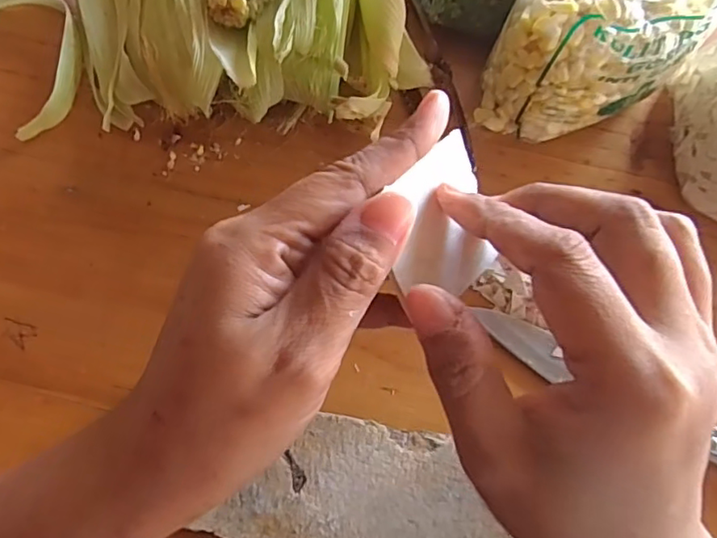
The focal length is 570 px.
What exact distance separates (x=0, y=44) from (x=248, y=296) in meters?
0.30

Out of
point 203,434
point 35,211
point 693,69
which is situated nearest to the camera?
point 203,434

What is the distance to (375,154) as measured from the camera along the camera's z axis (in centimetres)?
17.7

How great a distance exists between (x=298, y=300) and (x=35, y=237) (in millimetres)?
220

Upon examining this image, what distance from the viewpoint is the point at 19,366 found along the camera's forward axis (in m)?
0.29

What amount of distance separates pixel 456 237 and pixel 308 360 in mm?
75

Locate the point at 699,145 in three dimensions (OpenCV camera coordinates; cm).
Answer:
(18.4, -7.0, 33.4)

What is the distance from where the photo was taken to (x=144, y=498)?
6.77 inches

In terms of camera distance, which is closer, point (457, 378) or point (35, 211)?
point (457, 378)

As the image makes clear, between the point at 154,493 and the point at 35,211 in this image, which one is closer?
the point at 154,493

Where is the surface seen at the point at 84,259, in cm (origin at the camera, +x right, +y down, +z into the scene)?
(-15.5, -0.5, 30.7)

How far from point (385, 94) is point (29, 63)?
22.6 cm

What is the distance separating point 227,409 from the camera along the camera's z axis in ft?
0.53

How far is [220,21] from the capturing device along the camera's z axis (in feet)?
1.01

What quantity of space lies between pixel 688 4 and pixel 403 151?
0.668ft

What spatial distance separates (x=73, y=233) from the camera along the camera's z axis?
1.016ft

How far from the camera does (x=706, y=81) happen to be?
33.5 centimetres

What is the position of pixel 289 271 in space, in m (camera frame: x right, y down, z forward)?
(-0.021, 0.001, 0.172)

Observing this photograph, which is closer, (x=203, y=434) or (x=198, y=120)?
(x=203, y=434)

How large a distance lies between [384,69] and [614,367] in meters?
0.21

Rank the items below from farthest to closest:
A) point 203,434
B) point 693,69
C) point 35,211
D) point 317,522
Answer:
1. point 693,69
2. point 35,211
3. point 317,522
4. point 203,434

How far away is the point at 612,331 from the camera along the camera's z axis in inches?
6.63

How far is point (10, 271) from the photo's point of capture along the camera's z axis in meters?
0.30
